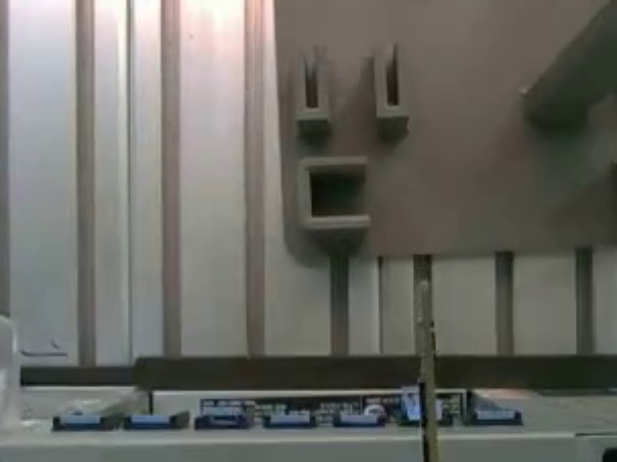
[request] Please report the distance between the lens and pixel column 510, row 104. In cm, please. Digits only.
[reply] 38.5
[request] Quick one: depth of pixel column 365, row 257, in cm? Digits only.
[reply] 38.6
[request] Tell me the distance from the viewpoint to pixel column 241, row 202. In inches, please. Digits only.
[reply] 15.4
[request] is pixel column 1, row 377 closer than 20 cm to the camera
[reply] no
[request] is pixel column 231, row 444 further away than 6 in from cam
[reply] yes
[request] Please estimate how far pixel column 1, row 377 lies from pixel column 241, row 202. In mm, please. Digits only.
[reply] 166
